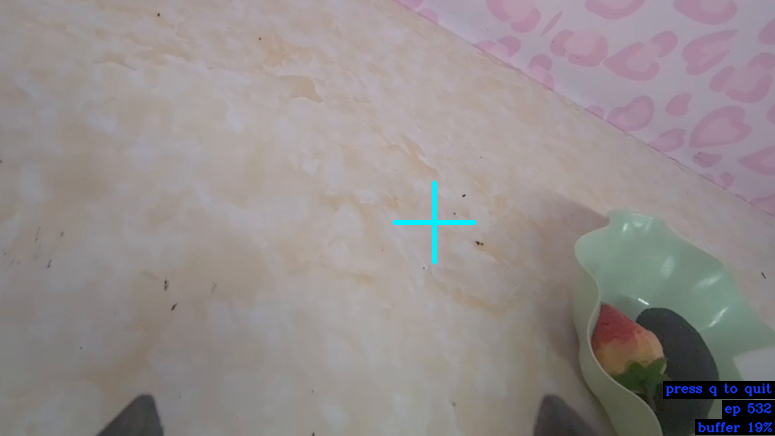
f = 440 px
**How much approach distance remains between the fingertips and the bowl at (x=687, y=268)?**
0.26 m

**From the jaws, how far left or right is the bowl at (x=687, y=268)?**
0.31 m to the right

